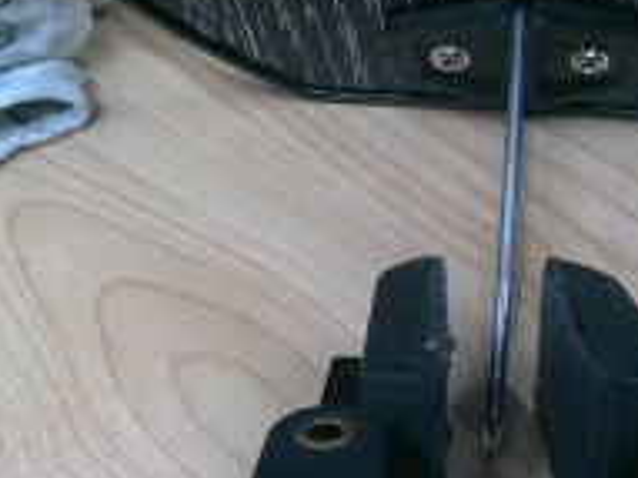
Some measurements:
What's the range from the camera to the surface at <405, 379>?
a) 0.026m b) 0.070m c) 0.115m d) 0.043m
b) 0.070m
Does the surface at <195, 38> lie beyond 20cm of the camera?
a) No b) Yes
a) No
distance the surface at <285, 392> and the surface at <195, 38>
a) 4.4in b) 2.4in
b) 2.4in
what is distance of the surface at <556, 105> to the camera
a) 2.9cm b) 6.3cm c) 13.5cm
c) 13.5cm
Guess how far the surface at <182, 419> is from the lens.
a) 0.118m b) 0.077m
a) 0.118m
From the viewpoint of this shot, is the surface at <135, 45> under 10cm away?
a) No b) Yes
a) No
